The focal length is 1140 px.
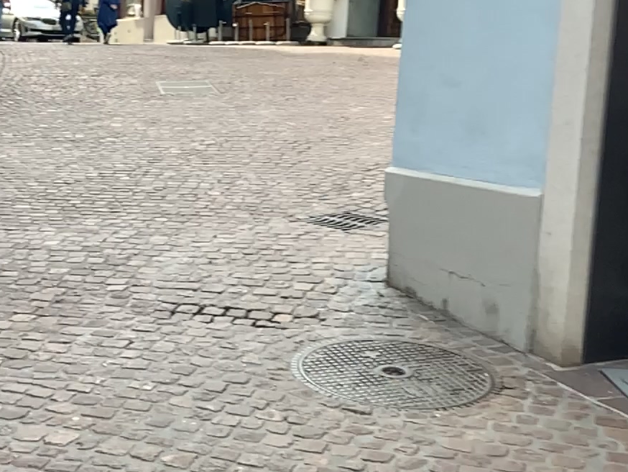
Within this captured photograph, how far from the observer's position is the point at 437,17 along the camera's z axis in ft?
16.0

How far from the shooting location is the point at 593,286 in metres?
4.55

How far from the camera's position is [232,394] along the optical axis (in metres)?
3.89

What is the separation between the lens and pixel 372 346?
14.8 ft

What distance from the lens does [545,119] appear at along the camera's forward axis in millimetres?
4554

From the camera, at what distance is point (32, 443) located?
11.2 feet

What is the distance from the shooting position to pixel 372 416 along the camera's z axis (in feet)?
12.4

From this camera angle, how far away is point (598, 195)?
4489 mm

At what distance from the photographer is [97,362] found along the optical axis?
13.6 ft
